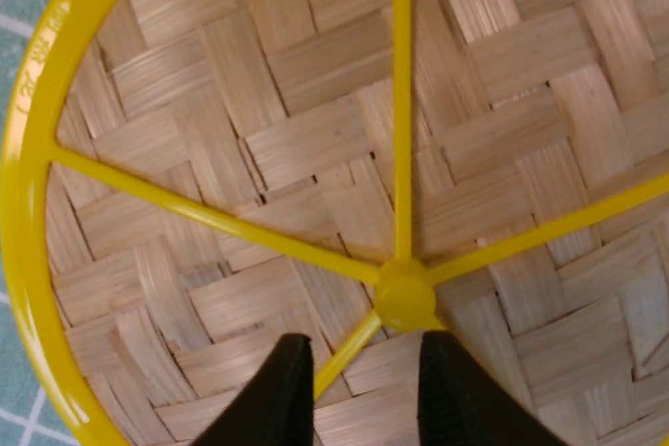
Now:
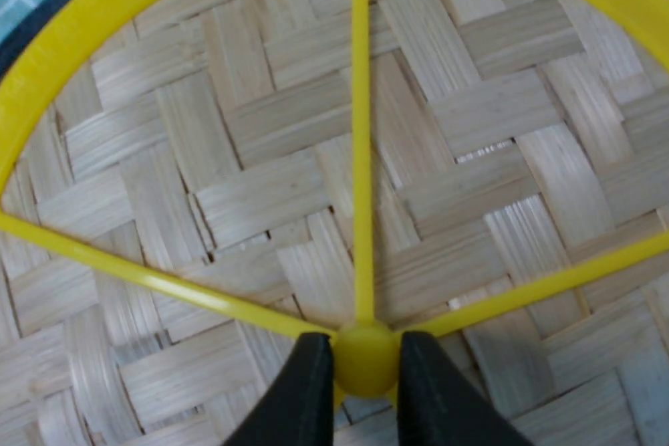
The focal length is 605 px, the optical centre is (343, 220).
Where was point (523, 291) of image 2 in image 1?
moved
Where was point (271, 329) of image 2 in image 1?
moved
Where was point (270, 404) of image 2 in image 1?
on the gripper
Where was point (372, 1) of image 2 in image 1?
out of view
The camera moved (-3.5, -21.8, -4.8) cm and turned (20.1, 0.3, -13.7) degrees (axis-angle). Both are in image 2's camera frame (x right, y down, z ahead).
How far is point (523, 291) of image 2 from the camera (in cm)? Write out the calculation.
Match in image 1: it moved, so can't triangulate
Estimated depth ~ 12.4 cm
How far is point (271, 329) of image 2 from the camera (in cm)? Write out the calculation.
Match in image 1: it moved, so can't triangulate
Estimated depth ~ 12.7 cm
